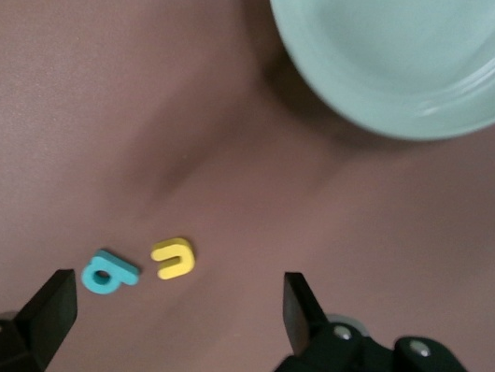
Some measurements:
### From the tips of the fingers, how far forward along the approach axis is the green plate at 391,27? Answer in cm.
about 5.7cm

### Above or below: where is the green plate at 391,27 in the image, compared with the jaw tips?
above

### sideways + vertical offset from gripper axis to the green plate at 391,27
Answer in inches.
right: 4.7in and up: 4.9in

